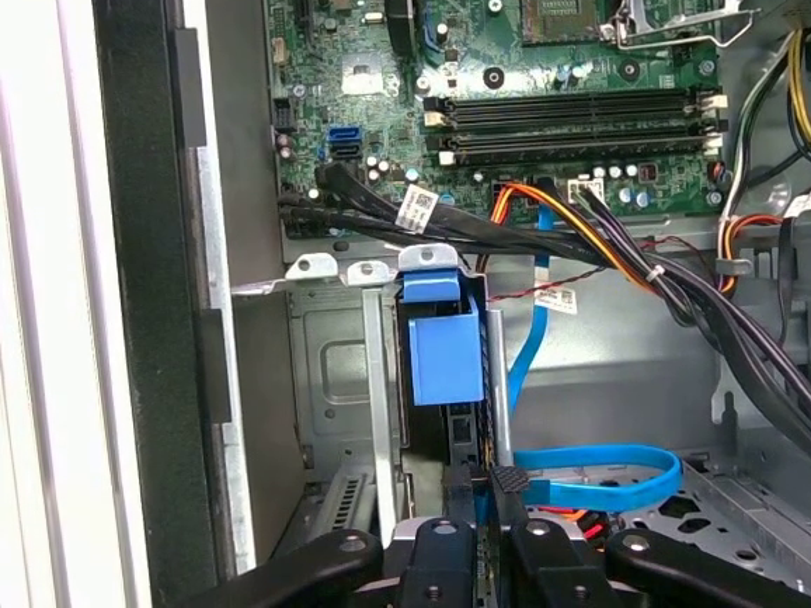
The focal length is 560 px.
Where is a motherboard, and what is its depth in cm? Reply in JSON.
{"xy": [456, 66], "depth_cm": 30.3}
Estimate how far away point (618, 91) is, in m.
0.301
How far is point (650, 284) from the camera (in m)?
0.255
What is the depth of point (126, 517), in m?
0.326
